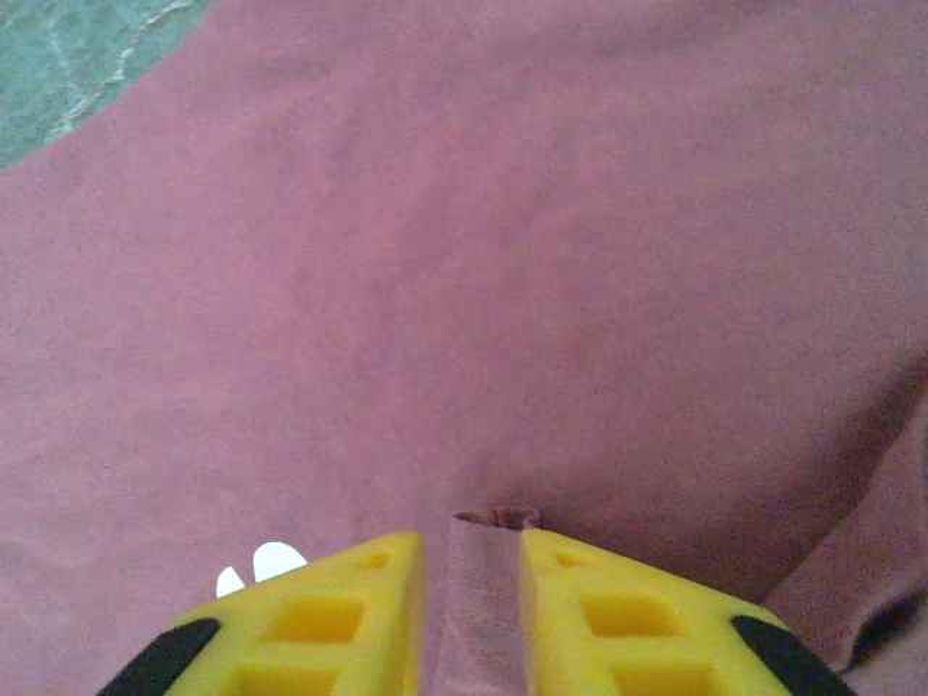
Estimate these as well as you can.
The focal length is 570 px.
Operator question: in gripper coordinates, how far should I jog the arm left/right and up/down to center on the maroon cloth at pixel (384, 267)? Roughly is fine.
Left 2 cm; up 3 cm.
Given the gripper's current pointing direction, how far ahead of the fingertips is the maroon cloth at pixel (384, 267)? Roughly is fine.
Approx. 6 cm.
